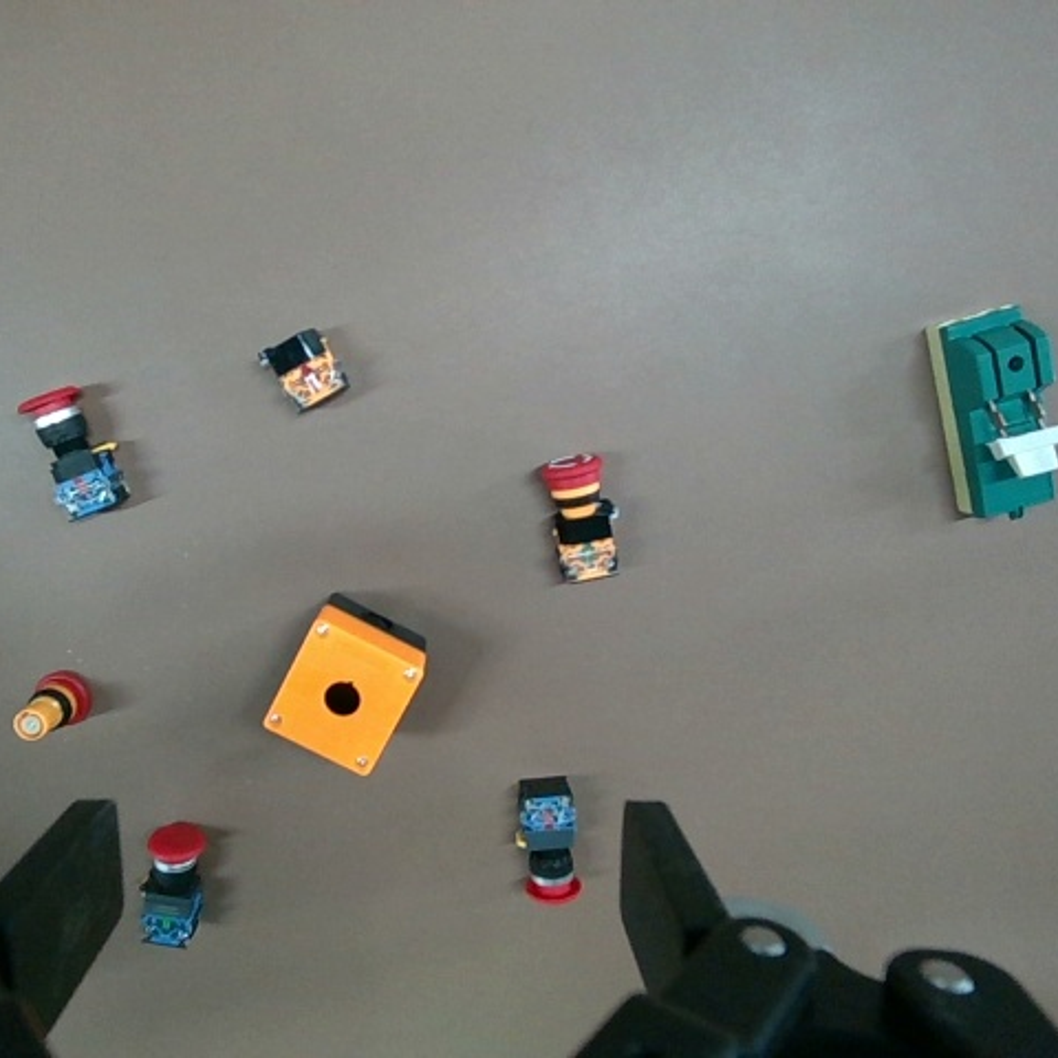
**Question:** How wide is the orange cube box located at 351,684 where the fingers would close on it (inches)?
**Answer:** 2.8 inches

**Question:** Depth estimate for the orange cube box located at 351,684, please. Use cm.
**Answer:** 51.8 centimeters

